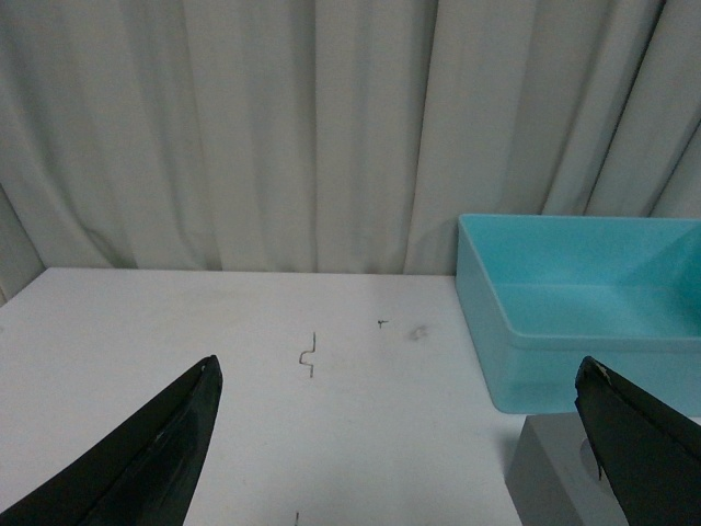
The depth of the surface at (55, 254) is 60.6 cm.
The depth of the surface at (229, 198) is 53.8 cm.
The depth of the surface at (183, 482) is 8.3 cm.
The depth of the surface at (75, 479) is 6.4 cm.
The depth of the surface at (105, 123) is 48.4 cm.
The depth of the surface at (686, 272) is 56.8 cm.
